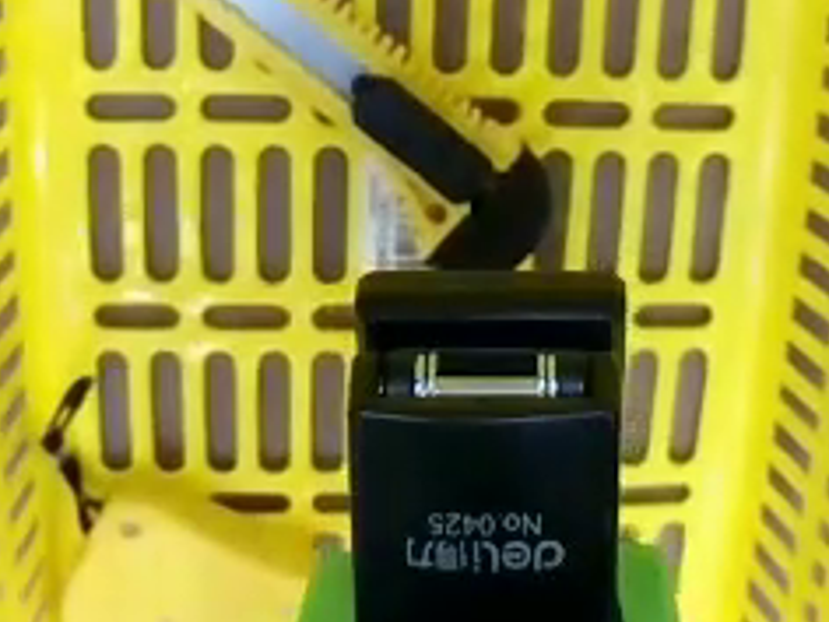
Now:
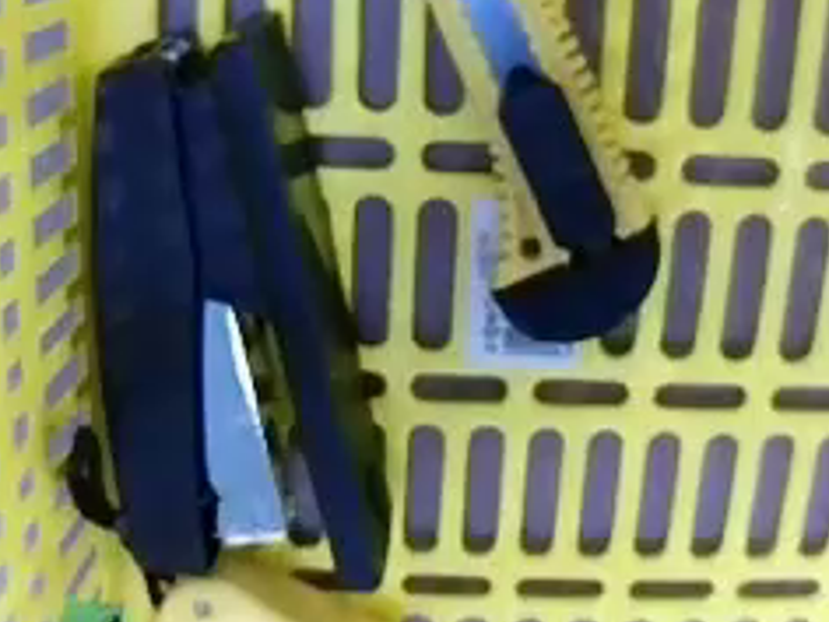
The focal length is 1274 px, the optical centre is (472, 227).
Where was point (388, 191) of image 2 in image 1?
[286, 141]
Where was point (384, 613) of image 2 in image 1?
[296, 531]
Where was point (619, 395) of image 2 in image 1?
hidden
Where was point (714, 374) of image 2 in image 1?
hidden
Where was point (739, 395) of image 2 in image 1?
hidden
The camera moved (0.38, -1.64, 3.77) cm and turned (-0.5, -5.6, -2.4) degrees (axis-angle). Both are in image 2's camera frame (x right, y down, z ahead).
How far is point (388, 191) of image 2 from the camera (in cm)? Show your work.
Same point in image 1: (286, 141)
Lens distortion: small
With the camera's turn undone = (286, 141) rotated by (0.5, 5.6, 2.4) degrees = (416, 126)
Disparity in y = 126 - 191 = -65 px
Pixels from centre = 126 - 227 = -101 px
Depth = (focal length · move down - pixels from centre · move ahead) / disparity = (1274 · (-1.64) - (-101) · 3.77) / (-65) = (-2089.36 - (-380.77)) / (-65) = -1708.59 / (-65) = 26.3 cm
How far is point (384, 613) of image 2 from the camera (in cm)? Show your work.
Same point in image 1: (296, 531)
Lens distortion: too large to triangulate
Depth ≈ 30.2 cm
